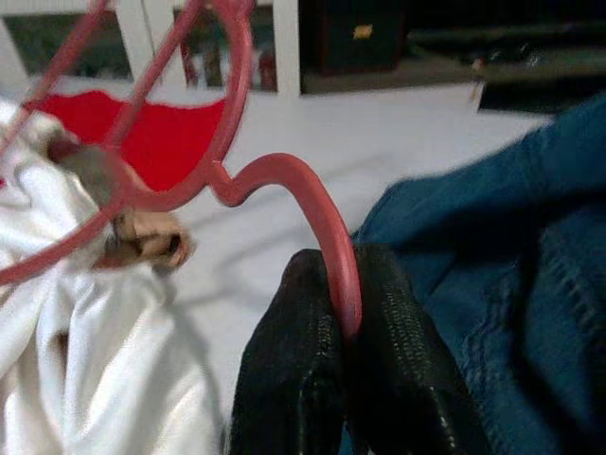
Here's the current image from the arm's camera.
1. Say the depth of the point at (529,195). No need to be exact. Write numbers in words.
Seventeen centimetres
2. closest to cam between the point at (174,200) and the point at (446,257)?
The point at (174,200)
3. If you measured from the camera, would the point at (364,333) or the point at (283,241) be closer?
The point at (364,333)
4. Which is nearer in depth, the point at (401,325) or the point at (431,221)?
The point at (401,325)
